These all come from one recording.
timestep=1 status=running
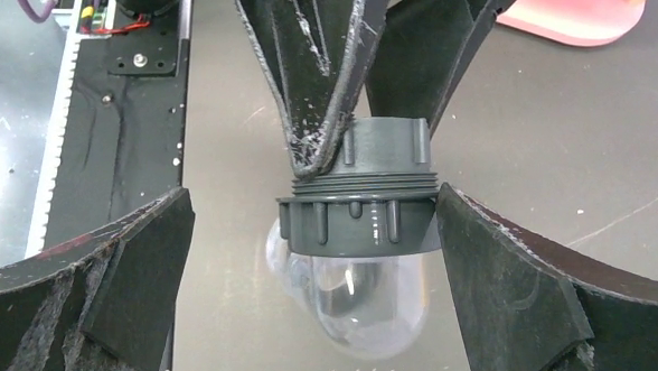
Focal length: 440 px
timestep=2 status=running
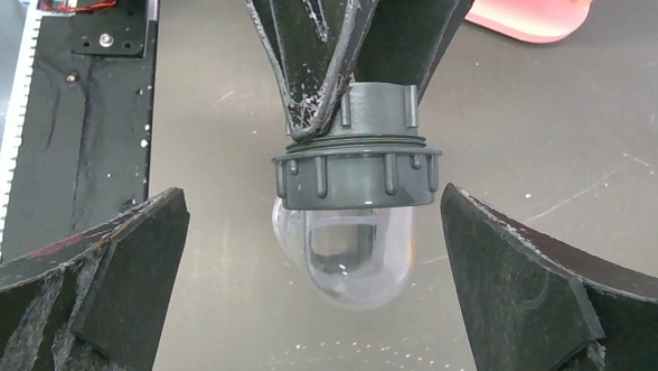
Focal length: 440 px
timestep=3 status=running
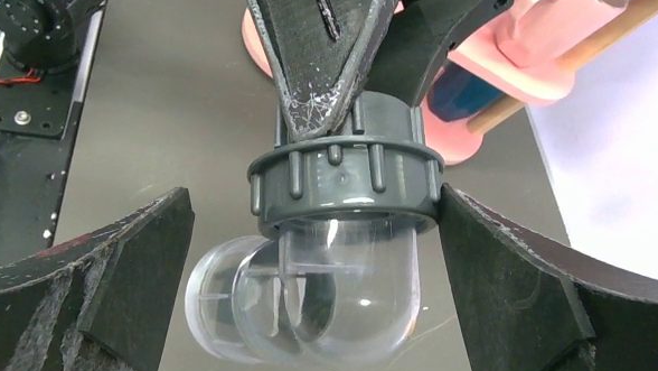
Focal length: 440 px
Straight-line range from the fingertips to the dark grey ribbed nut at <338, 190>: 2.5 centimeters.
